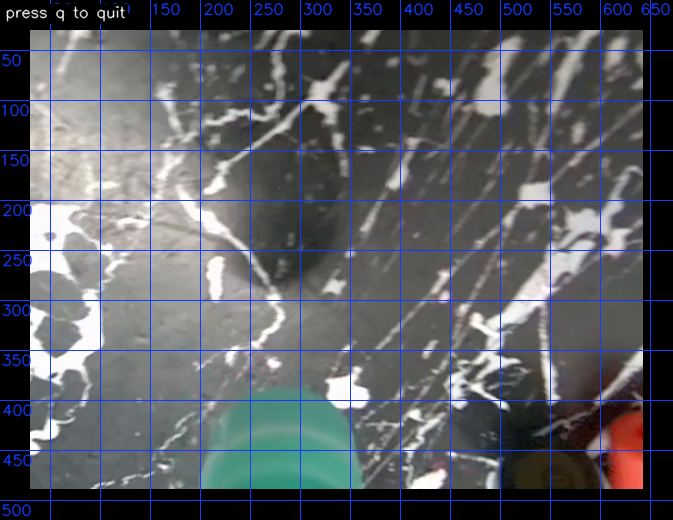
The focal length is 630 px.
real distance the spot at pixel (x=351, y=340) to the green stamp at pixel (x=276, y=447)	5.4 cm
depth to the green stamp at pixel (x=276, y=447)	9.4 cm
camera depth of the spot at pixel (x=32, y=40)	10.3 cm
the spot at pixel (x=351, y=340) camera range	14.7 cm
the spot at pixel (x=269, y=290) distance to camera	13.6 cm
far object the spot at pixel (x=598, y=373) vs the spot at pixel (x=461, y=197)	the spot at pixel (x=598, y=373)
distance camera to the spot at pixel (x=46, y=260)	12.6 cm
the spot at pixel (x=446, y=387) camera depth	15.8 cm
